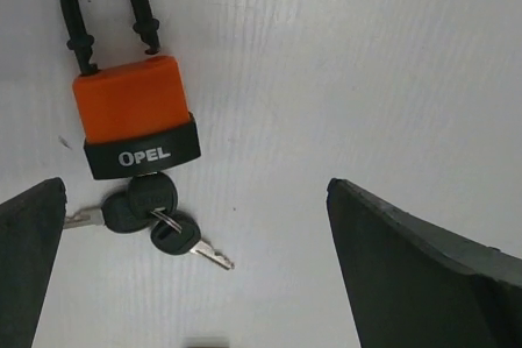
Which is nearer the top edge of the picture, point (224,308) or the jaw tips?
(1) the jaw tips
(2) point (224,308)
1
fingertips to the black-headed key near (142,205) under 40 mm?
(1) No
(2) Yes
1
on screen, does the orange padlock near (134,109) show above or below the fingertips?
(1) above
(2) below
1
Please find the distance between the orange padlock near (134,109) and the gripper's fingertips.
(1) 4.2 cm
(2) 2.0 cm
1
